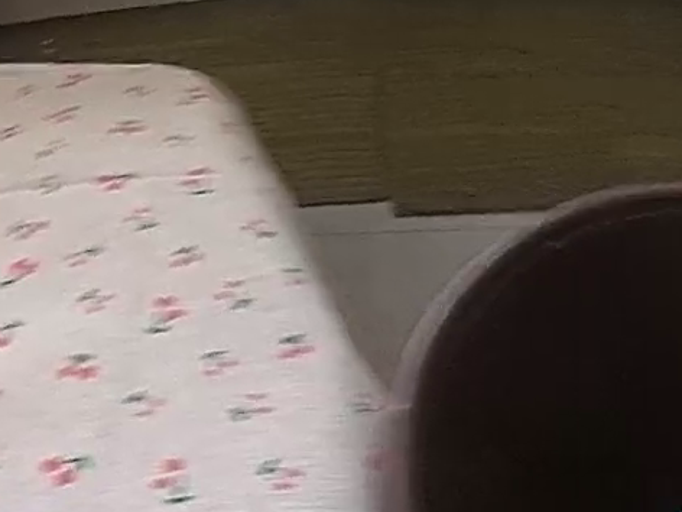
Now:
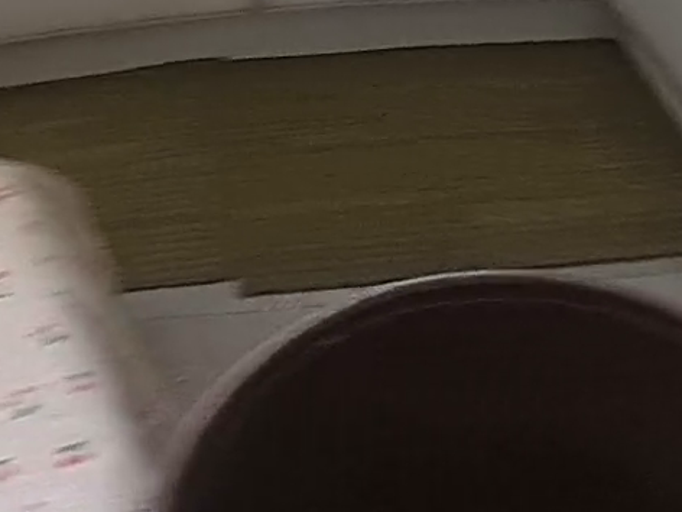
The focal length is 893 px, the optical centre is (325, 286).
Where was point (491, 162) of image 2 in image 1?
[637, 99]
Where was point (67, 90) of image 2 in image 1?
[208, 12]
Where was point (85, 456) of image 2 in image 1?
[307, 347]
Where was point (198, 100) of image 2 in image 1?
[343, 25]
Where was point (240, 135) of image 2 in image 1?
[387, 61]
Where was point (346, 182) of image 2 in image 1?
[495, 111]
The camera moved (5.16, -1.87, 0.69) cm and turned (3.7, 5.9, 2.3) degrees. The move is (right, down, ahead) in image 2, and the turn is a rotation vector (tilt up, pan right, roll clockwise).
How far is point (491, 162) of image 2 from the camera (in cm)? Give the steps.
In image 1: (637, 99)
Lens distortion: too large to triangulate
Estimated depth ~ 88.0 cm
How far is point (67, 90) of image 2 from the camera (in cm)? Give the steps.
In image 1: (208, 12)
Lens distortion: too large to triangulate
Estimated depth ~ 100.4 cm
